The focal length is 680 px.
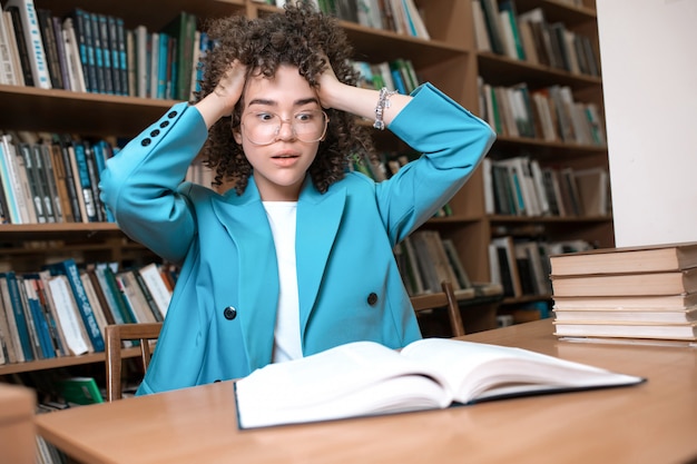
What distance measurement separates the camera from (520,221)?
3549 millimetres

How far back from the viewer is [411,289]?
2.74 m

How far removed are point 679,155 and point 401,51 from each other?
166 cm

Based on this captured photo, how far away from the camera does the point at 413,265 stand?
2.78 meters

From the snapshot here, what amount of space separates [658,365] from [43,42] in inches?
71.4

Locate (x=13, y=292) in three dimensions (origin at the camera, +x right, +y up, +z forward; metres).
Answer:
(-0.92, -0.17, 1.86)

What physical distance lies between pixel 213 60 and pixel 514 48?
224cm

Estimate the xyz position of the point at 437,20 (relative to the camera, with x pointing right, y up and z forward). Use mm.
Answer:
(401, 959, 3070)

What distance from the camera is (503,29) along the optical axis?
10.8 ft

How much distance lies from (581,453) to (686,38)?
117 cm

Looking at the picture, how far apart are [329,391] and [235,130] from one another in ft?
3.02

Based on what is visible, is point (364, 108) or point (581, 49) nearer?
point (364, 108)

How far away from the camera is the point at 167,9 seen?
2227 millimetres

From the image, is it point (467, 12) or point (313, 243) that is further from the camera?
point (467, 12)

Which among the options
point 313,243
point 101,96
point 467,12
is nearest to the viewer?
point 313,243

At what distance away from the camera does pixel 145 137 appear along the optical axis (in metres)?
1.29

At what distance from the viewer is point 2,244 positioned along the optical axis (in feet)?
6.78

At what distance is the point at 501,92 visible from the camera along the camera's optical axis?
325 centimetres

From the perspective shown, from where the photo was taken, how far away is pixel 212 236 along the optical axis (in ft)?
4.29

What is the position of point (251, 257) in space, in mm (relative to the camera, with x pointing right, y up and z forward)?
(-184, -48, 1276)

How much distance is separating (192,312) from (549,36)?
9.69ft

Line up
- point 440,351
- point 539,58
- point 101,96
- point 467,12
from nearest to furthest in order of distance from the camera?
point 440,351 < point 101,96 < point 467,12 < point 539,58

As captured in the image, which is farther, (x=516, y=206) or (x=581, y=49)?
(x=581, y=49)
